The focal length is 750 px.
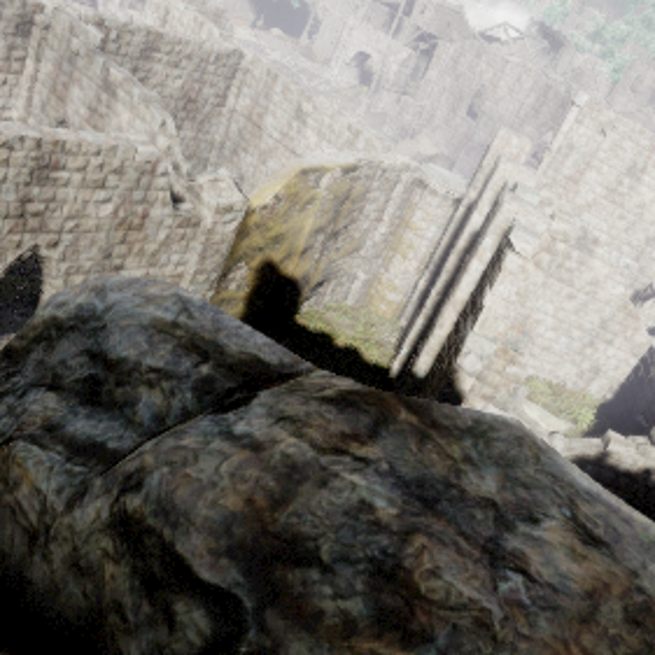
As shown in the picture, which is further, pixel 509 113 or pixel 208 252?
pixel 509 113

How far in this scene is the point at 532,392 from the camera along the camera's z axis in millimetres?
30357

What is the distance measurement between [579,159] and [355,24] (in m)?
46.0

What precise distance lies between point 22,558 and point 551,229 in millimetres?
19584

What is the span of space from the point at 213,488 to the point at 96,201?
18.9 metres

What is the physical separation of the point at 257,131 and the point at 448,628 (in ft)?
111

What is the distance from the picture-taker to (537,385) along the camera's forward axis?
30.5 meters

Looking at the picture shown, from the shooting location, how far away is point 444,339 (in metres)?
21.6

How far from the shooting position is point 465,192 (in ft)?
96.2

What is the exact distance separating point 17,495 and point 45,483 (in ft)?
0.46

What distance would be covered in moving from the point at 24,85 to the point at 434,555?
28997 millimetres

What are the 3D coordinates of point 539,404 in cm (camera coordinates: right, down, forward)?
(862, 317, 2949)

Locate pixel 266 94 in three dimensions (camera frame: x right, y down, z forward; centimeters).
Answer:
(-247, -978, 3360)

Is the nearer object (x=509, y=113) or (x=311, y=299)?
(x=311, y=299)

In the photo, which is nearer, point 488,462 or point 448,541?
point 448,541

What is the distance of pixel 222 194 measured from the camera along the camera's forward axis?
74.8ft

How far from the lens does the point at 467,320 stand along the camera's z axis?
19.9m

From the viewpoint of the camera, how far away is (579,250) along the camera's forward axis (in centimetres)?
2950

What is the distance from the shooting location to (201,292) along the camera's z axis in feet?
79.4

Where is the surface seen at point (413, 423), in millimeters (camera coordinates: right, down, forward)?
(241, 267, 2010)

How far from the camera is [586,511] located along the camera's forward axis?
1840 millimetres

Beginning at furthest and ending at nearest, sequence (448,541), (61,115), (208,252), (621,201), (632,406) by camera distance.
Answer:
1. (621,201)
2. (632,406)
3. (61,115)
4. (208,252)
5. (448,541)

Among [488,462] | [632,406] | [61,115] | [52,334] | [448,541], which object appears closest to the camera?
[448,541]
